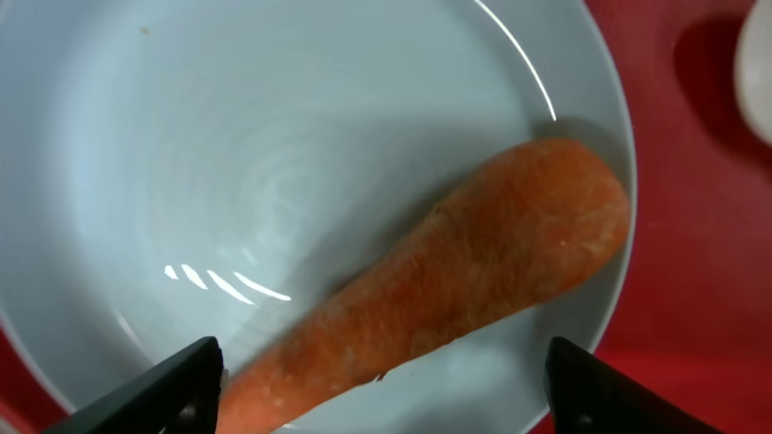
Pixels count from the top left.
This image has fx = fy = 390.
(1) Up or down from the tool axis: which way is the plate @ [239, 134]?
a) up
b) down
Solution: a
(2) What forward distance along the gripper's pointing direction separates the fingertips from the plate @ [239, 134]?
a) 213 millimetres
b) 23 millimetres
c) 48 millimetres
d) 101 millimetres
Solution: c
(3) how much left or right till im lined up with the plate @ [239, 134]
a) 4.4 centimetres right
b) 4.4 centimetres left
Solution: b
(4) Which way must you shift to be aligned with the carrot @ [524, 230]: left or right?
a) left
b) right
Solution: b
